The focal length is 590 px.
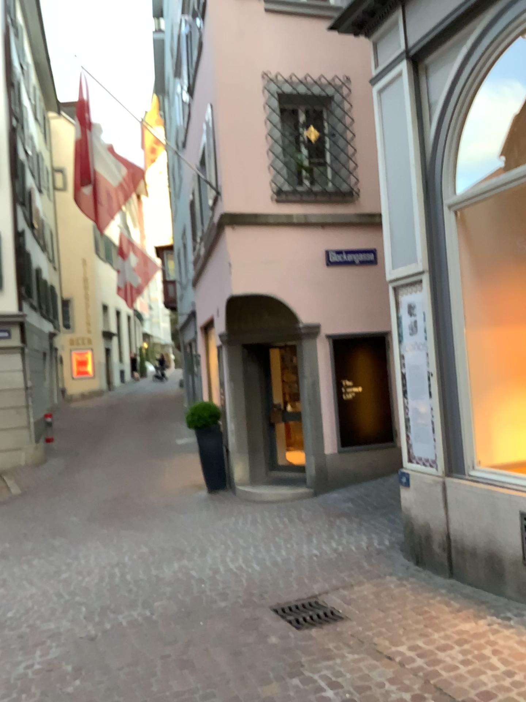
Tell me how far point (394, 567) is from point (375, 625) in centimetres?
112

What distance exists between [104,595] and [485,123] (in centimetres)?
479

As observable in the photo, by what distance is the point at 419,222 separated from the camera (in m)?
4.81

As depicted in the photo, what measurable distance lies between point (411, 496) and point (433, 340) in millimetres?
1277

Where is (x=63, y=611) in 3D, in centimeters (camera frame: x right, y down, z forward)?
(-155, 209, 457)

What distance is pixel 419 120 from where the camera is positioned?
488cm

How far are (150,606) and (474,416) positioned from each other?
2.86 m

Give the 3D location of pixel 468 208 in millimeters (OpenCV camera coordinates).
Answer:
(1625, -1060, 4621)

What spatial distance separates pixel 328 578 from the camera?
15.6 ft

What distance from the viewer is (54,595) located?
16.2 feet

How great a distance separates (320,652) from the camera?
3451 mm

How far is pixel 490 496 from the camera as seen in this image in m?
4.08

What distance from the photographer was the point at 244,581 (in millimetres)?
4820

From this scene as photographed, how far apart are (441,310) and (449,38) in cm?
202

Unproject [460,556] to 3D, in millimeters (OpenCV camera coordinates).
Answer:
(1471, 1579, 4355)

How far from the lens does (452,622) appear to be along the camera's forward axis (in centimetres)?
371

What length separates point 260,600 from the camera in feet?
14.4
